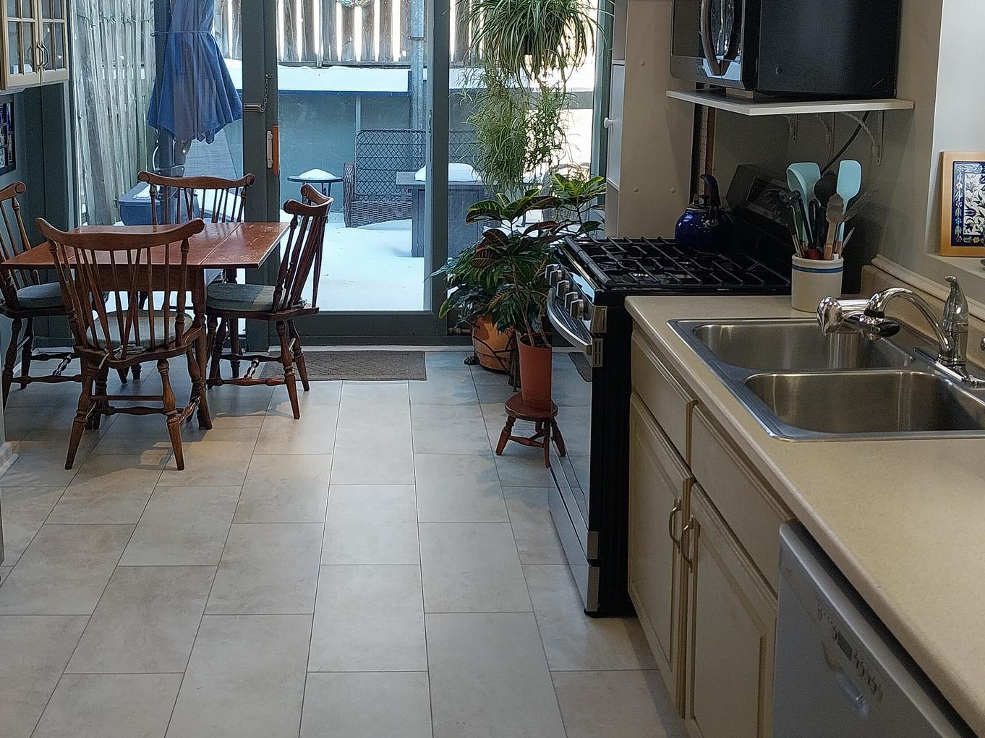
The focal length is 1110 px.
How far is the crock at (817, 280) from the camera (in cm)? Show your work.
Endpoints: (813, 258), (813, 312)
True span: about 14.0 cm
Span in pixels = 312 - 258 = 54 px
Depth = focal length * true span / span in pixels = 1110 * 14.0 / 54 = 287.8 cm
